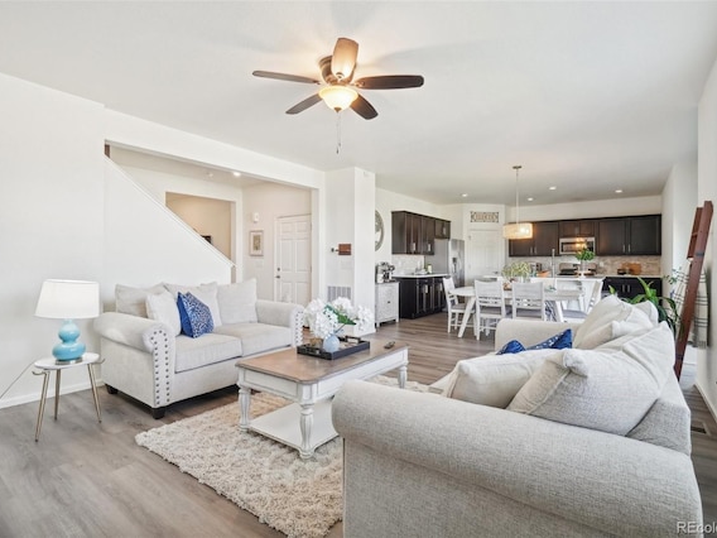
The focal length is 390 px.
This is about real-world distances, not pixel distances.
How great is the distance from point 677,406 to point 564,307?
5635 millimetres

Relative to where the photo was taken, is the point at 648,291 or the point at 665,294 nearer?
the point at 648,291

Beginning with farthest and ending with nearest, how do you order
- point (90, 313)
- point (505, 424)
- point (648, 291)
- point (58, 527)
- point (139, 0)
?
point (648, 291) > point (90, 313) > point (139, 0) > point (58, 527) > point (505, 424)

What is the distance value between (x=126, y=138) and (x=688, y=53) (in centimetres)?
477

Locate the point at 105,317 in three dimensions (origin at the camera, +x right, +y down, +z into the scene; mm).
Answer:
(-2123, 408, 3226)

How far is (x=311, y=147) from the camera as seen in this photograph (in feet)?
16.1

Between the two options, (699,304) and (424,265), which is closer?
(699,304)

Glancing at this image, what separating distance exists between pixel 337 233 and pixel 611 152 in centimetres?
395

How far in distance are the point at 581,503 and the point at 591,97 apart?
364 centimetres

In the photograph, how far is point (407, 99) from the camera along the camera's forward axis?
3450 mm

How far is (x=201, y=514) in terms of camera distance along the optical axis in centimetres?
176

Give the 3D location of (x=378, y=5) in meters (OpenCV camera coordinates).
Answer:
(0.11, -1.49, 2.20)

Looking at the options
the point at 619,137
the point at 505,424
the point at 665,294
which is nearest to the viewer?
the point at 505,424

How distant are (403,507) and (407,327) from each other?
550 centimetres

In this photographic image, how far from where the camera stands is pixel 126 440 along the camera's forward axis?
2.46 metres

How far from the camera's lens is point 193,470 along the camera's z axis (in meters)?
2.10

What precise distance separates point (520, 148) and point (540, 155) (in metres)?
0.54

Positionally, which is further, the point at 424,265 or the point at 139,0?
the point at 424,265

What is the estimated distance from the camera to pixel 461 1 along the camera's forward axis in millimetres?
2176

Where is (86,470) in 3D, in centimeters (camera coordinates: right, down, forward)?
(-149, 111, 211)

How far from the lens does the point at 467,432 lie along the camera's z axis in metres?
1.07

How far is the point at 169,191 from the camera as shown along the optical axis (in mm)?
6394

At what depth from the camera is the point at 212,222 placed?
8211mm
